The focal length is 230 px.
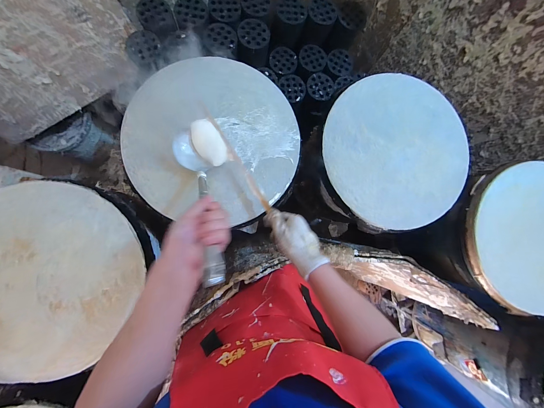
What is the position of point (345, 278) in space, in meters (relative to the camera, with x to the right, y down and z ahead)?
(0.476, 0.481, 1.475)

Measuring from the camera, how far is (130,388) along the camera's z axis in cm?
25.9

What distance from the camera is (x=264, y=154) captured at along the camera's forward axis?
20.23 inches

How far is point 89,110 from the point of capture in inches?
38.22

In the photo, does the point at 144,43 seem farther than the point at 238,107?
Yes

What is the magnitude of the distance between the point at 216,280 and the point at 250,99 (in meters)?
0.418

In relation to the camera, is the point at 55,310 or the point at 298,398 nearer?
the point at 298,398

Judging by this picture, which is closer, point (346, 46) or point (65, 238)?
point (65, 238)

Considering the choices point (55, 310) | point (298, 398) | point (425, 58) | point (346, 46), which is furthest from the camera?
point (425, 58)

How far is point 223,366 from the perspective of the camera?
278 millimetres

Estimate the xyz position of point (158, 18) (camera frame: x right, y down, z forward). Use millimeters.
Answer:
(-333, -543, 668)

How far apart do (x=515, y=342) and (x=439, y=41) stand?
1087 millimetres

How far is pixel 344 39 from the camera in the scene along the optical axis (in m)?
0.805

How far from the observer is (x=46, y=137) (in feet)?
3.068

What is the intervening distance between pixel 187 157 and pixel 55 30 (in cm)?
69.9

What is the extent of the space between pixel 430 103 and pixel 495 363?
81.6cm

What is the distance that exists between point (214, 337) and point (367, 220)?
416mm

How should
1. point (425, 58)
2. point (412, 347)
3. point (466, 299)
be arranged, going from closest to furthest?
point (412, 347), point (466, 299), point (425, 58)

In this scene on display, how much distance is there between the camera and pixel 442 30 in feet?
2.931

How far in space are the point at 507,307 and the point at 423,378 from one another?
0.542 m

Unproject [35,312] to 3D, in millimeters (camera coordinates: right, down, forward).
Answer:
(-453, 207, 439)

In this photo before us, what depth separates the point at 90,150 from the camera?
40.76 inches

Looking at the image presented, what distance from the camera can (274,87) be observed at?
54.3cm
